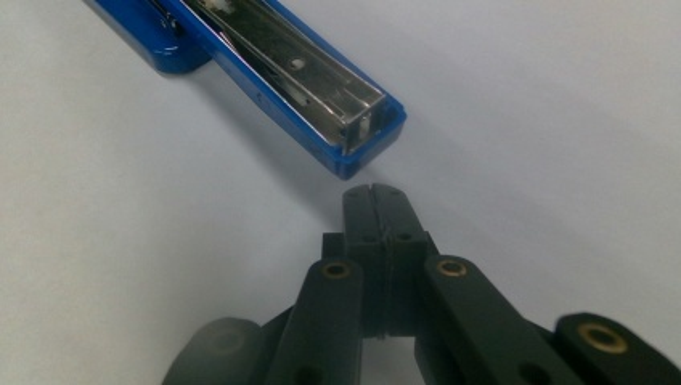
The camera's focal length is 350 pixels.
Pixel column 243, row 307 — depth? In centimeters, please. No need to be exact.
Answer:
About 10cm.
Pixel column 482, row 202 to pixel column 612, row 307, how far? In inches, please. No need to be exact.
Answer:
2in
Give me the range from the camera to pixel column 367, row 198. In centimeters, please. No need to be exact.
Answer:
9cm, roughly.
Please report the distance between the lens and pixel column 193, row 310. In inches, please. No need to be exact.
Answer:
It's roughly 4in from the lens.
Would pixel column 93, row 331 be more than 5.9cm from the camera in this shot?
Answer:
Yep.
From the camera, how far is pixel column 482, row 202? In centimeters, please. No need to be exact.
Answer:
Roughly 12cm.
